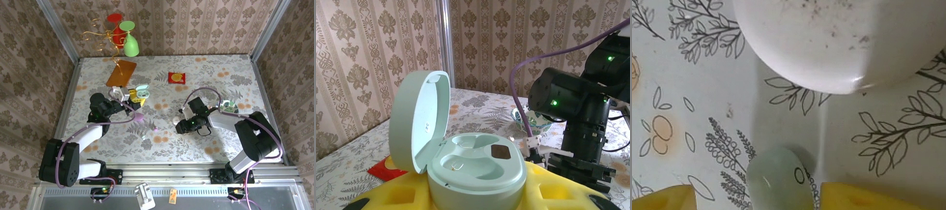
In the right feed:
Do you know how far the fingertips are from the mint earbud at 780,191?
0.6 centimetres
